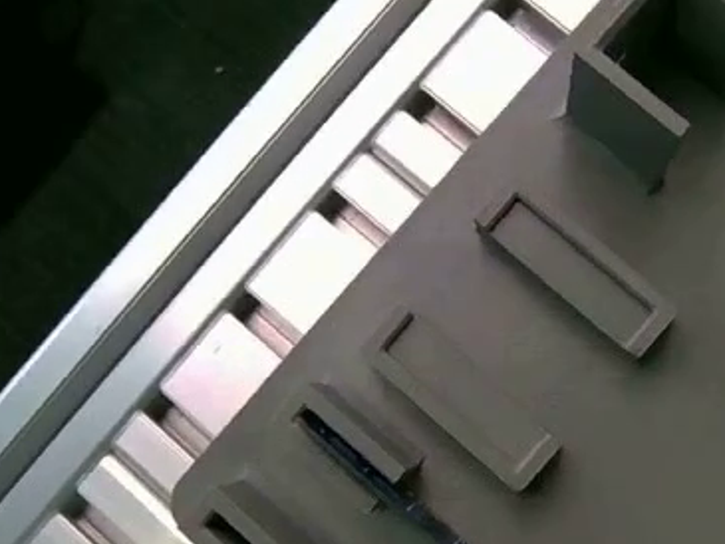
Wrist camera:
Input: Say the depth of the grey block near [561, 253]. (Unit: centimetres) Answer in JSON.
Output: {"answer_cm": 21.2}
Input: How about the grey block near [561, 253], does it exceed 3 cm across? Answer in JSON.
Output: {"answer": false}
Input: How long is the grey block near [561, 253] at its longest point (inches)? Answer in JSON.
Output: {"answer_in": 2.1}
